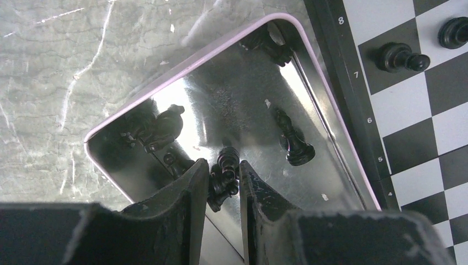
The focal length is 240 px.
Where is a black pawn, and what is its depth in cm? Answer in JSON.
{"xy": [397, 59], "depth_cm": 12.6}
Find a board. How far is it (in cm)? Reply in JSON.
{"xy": [403, 107], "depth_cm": 14.6}
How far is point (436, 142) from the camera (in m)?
0.156
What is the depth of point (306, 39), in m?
0.097
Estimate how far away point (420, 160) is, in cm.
16.2
